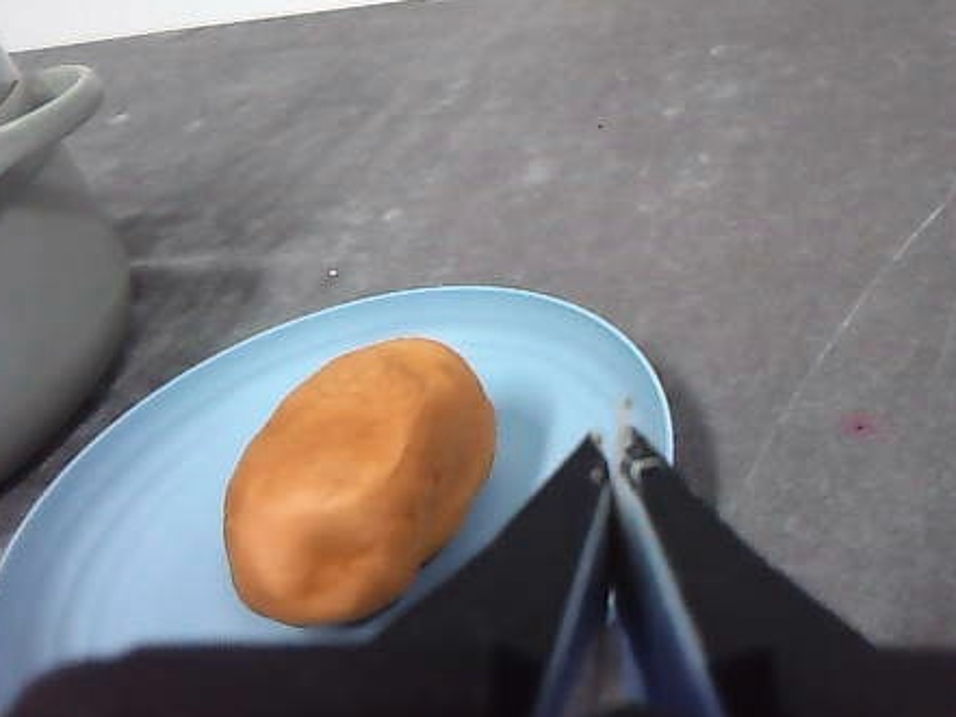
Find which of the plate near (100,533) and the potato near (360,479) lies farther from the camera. plate
